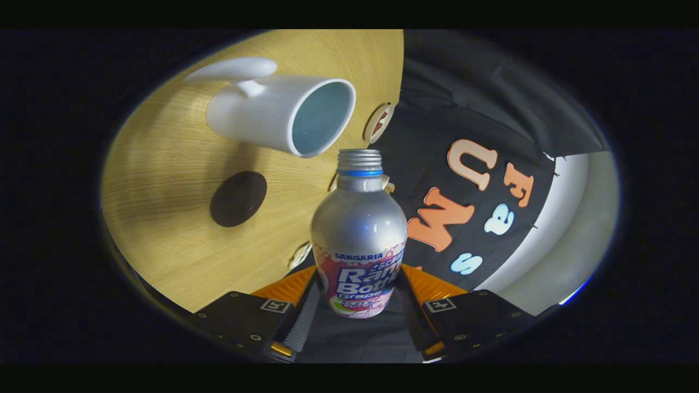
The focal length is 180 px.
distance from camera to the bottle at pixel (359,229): 4 inches
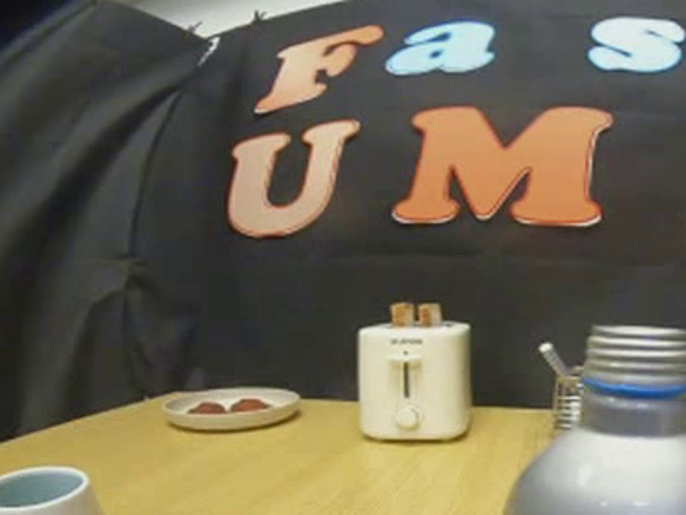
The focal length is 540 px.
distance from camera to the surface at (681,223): 33 inches
